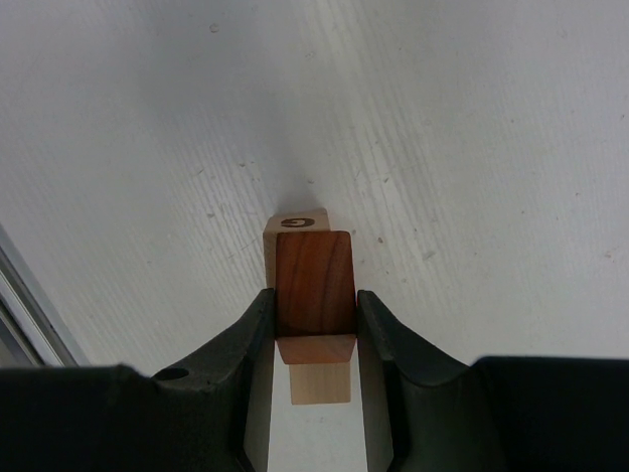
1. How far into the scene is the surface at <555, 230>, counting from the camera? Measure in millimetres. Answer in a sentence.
The range from the camera to the surface at <555, 230> is 215 mm.
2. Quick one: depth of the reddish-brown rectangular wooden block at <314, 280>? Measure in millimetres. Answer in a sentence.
The reddish-brown rectangular wooden block at <314, 280> sits 152 mm from the camera.
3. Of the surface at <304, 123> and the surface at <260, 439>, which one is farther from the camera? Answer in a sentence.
Between the surface at <260, 439> and the surface at <304, 123>, the object deeper in the scene is the surface at <304, 123>.
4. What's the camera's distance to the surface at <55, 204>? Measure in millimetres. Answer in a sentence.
The distance from the camera to the surface at <55, 204> is 208 mm.
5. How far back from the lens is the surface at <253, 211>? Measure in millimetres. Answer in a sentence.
The surface at <253, 211> appears at a camera distance of 210 mm.
